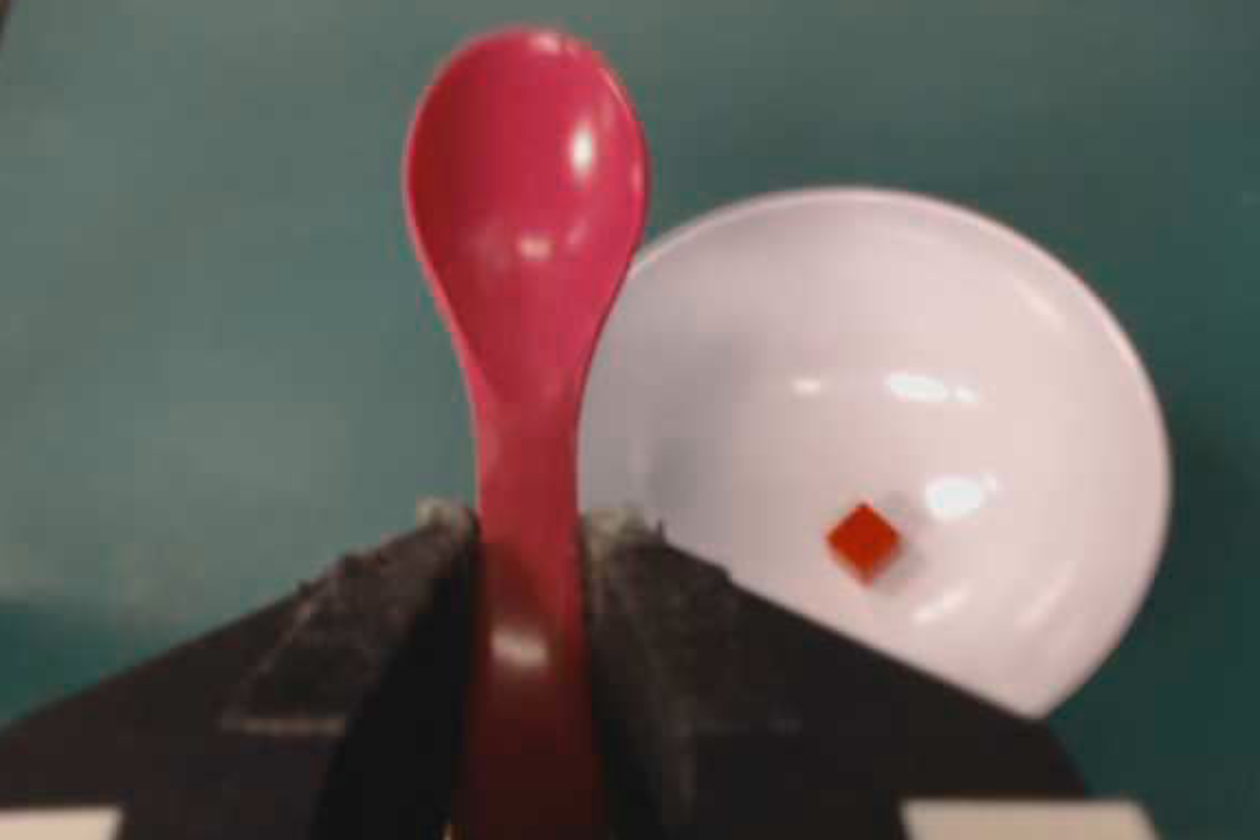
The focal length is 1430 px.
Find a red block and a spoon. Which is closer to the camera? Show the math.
Red block: at (867, 542), depth: about 38.9 cm
Spoon: at (524, 190), depth: about 16.7 cm
Comparison: 16.7 < 38.9
Closer: spoon
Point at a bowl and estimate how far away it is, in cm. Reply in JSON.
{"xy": [1085, 385], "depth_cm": 35.2}
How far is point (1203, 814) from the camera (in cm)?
35.8
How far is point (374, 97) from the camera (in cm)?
51.3
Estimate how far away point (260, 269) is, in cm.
49.2
